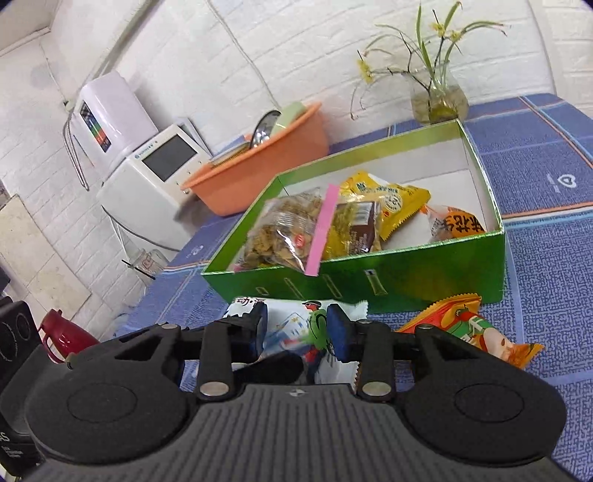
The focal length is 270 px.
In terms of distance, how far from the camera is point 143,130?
0.689 meters

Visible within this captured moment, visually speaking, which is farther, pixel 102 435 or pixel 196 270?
pixel 196 270

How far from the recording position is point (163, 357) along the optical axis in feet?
0.220

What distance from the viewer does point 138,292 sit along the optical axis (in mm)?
1011

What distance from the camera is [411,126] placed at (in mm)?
508

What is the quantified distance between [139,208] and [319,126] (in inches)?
23.68

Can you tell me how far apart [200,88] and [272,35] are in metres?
0.276

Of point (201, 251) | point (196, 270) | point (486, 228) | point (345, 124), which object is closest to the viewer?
point (486, 228)

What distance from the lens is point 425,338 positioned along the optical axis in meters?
0.078

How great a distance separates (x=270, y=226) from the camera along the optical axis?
0.699 ft

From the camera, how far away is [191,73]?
63.8 cm

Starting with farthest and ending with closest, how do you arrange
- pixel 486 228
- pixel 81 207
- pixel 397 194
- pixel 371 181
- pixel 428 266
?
pixel 81 207 > pixel 371 181 > pixel 397 194 > pixel 486 228 > pixel 428 266

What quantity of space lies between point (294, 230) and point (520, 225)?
0.209 m

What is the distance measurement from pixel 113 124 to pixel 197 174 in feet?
1.081

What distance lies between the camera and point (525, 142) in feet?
0.885

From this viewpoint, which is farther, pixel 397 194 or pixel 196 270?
pixel 196 270

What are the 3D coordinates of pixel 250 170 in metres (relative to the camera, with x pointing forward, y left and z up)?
(0.466, 0.082, 0.122)

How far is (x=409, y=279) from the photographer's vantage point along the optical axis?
0.178 metres

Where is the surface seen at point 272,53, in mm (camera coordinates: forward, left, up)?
(540, 59, 441)

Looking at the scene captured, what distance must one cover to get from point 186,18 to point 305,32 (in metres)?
0.346

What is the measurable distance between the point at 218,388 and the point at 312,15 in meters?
0.650

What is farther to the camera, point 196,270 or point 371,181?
point 196,270

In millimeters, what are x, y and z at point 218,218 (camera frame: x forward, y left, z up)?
(648, 191, 55)
